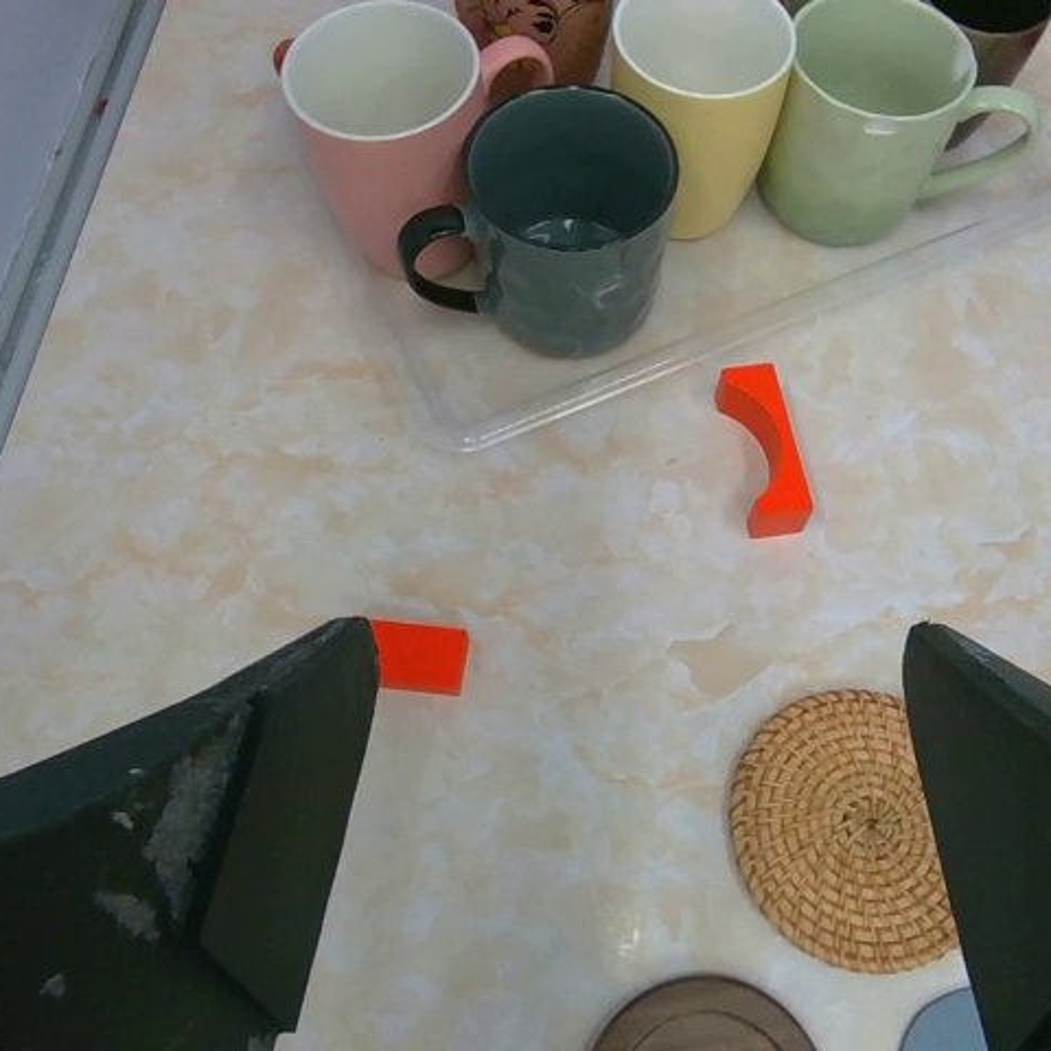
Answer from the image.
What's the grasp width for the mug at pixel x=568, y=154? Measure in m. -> Around 0.090 m, I'd say.
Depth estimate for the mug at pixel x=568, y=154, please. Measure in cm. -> I'd say 43.3 cm.
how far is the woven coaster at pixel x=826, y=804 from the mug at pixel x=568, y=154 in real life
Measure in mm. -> Looks like 306 mm.
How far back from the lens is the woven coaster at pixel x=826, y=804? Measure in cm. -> I'd say 37.2 cm.
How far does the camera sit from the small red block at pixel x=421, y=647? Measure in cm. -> Somewhere near 38.2 cm.
